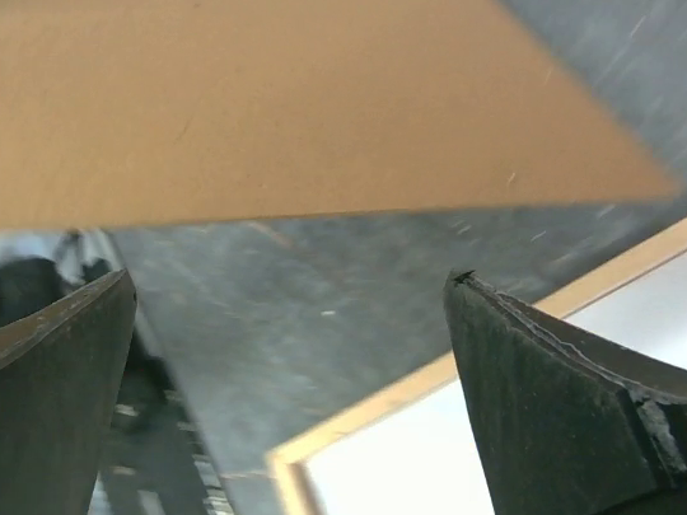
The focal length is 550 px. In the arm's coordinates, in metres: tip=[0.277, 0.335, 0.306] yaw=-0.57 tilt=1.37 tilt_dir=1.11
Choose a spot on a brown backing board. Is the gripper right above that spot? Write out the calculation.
Brown backing board: at (36, 69)
Where the gripper would land: (483, 407)
Error right in the image ≈ -0.103 m
Error up in the image ≈ 0.099 m
Image right, in the arm's axes = (cos(yaw), sin(yaw)) = (cos(-0.57), sin(-0.57)) = (0.842, -0.540)
Image up, in the arm's axes = (-sin(yaw), cos(yaw)) = (0.540, 0.842)
Move = error right × image right + error up × image up = -0.103 × (0.842, -0.540) + 0.099 × (0.540, 0.842) = (-0.033, 0.139) m
New position = tip + move = (0.277, 0.335) + (-0.033, 0.139) = (0.244, 0.474) m
Distance to move = √((-0.033)² + 0.139²) = 0.143 m
Lined up (within 0.02 m)? 0.143 ≥ 0.02, so no
